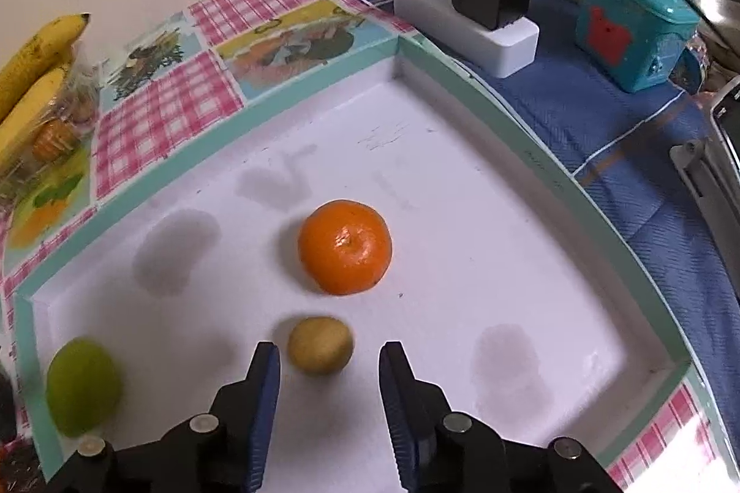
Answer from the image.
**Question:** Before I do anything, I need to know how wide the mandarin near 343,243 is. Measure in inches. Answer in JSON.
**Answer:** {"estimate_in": 1.4}

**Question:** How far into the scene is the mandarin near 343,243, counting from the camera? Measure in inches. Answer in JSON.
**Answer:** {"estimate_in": 5.7}

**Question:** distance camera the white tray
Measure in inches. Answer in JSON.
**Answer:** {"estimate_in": 6.0}

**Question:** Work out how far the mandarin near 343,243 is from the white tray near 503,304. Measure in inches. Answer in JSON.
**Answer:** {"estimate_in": 3.0}

